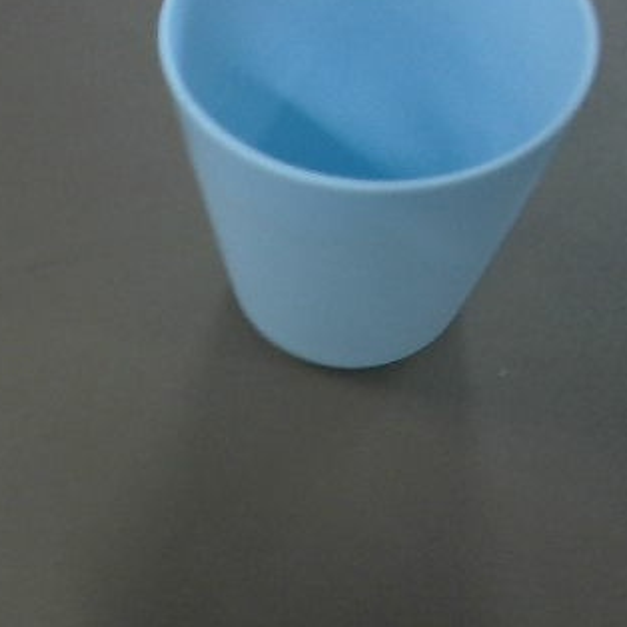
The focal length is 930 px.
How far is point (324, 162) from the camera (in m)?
0.23
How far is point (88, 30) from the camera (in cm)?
29.0
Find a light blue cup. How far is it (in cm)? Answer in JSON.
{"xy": [378, 52], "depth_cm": 20.8}
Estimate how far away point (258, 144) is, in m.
0.22
